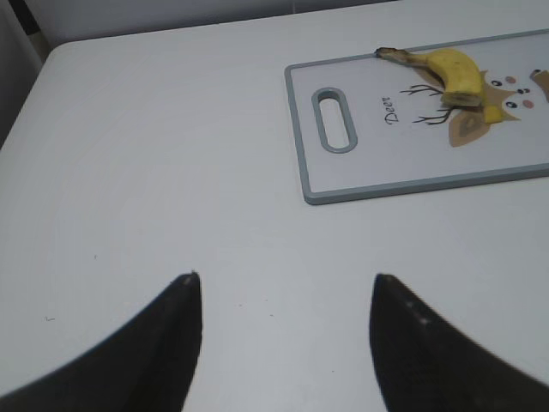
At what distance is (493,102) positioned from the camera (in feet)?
1.579

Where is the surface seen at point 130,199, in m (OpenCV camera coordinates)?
(-0.157, 0.007, 0.457)

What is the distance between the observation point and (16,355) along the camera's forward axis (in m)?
0.358

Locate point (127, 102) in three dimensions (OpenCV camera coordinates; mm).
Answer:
(-200, -121, 568)

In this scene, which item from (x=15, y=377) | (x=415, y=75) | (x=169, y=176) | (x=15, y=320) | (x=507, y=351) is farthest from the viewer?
(x=415, y=75)

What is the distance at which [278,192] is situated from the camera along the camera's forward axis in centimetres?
43.9

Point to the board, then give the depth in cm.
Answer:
(412, 184), 41.9 cm

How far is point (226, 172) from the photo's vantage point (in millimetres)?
465

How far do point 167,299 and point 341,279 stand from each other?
28.6 cm

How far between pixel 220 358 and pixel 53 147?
355 mm

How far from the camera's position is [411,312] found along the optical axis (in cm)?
9.4

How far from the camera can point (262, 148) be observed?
0.482 m

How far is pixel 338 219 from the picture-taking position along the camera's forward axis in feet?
1.344

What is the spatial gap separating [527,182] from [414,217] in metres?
0.117

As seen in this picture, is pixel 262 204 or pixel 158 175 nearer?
pixel 262 204

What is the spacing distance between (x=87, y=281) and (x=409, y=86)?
0.419 m

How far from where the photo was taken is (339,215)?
1.356ft

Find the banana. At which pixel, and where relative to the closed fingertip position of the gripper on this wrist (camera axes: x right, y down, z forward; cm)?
(455, 72), offset (20.3, -17.0, 36.7)

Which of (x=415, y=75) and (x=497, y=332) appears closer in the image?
(x=497, y=332)
